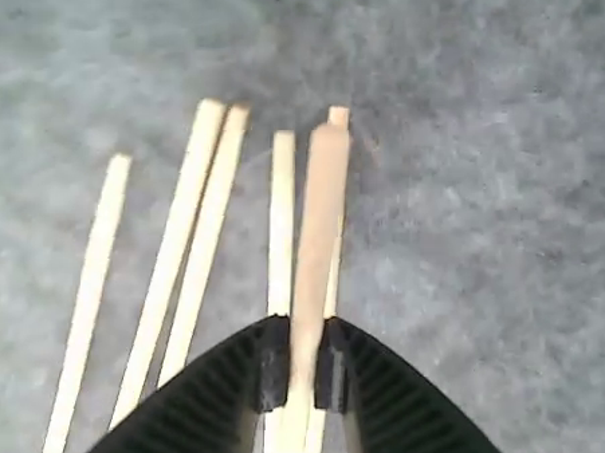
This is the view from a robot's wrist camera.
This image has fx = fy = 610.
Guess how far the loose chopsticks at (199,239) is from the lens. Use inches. 6.8 inches
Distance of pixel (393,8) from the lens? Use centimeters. 14.1 centimeters
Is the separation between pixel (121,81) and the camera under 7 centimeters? no
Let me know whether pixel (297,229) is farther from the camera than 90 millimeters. yes
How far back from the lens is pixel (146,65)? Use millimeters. 154 millimeters
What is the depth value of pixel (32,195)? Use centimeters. 17.4 centimeters
